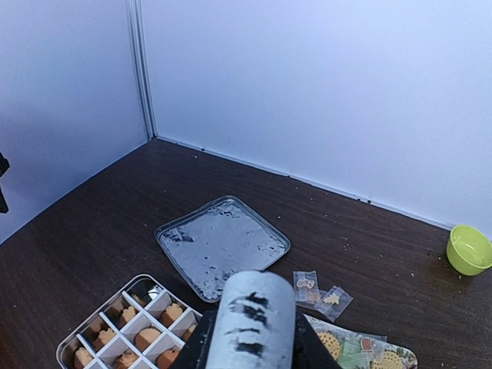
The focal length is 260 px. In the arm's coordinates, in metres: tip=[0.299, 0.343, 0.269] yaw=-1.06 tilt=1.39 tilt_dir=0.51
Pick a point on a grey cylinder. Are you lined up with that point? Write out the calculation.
Grey cylinder: pixel (254, 330)
Going straight down, the gripper lands at: (253, 322)
Gap right in the image: about 0.000 m
Gap up in the image: about -0.017 m
Image right, in the arm's axes = (cos(yaw), sin(yaw)) = (cos(-1.06), sin(-1.06)) = (0.489, -0.872)
Image up, in the arm's axes = (-sin(yaw), cos(yaw)) = (0.872, 0.489)
Move = gap right * image right + gap up * image up = 0.000 * (0.489, -0.872) + (-0.017) * (0.872, 0.489) = (-0.015, -0.008) m
Target = tip + move = (0.299, 0.343) + (-0.015, -0.008) = (0.284, 0.335) m
Length of the move = sqrt((-0.015)^2 + (-0.008)^2) = 0.017 m
Lined up (within 0.02 m)? 0.017 < 0.02, so yes
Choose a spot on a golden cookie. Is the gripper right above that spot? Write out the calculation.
Golden cookie: pixel (332, 341)
Going straight down, the gripper lands at: (253, 322)
Gap right in the image: about 0.100 m
Gap up in the image: about 0.072 m (measured parallel to the ground, though from here the point appears below the landing spot)
Image right, in the arm's axes = (cos(yaw), sin(yaw)) = (cos(-1.06), sin(-1.06)) = (0.489, -0.872)
Image up, in the arm's axes = (-sin(yaw), cos(yaw)) = (0.872, 0.489)
Move = gap right * image right + gap up * image up = 0.100 * (0.489, -0.872) + 0.072 * (0.872, 0.489) = (0.112, -0.052) m
Target = tip + move = (0.299, 0.343) + (0.112, -0.052) = (0.411, 0.291) m
Length of the move = sqrt(0.112^2 + (-0.052)^2) = 0.123 m
Lined up (within 0.02 m)? 0.123 >= 0.02, so no
